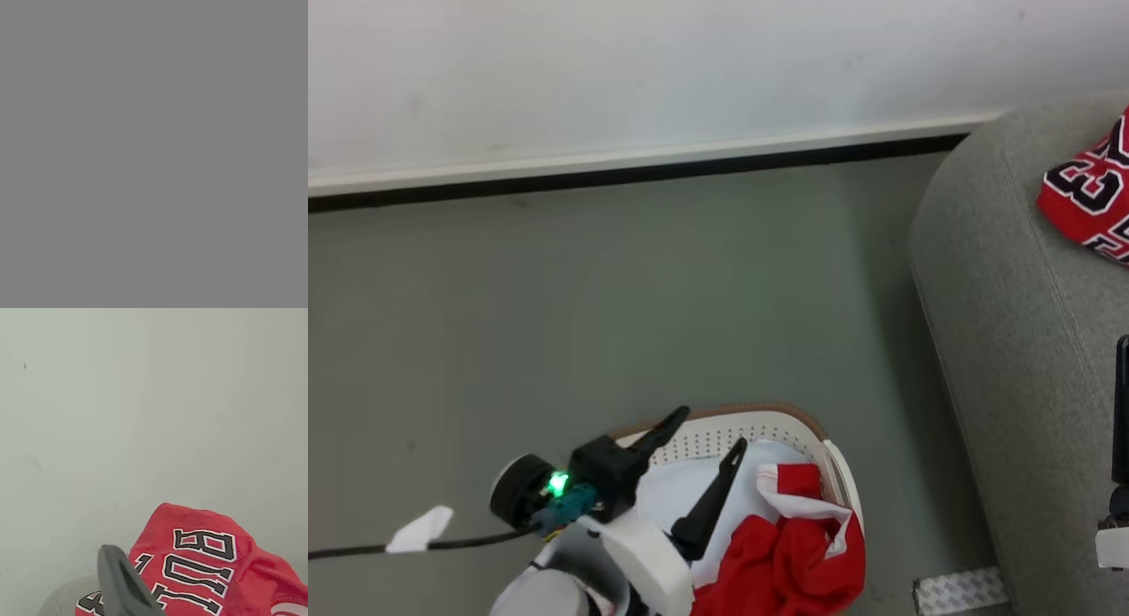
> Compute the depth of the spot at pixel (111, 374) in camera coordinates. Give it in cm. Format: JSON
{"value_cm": 66.3}
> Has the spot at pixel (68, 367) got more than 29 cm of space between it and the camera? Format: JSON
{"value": true}
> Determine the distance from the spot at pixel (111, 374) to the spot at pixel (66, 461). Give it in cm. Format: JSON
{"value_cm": 16.1}
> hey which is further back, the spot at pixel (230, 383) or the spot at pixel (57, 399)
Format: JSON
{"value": "spot at pixel (230, 383)"}
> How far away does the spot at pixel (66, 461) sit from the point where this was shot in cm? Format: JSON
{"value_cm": 66.2}
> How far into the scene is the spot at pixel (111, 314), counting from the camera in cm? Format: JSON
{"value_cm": 64.3}
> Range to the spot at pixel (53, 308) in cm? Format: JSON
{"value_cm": 60.5}
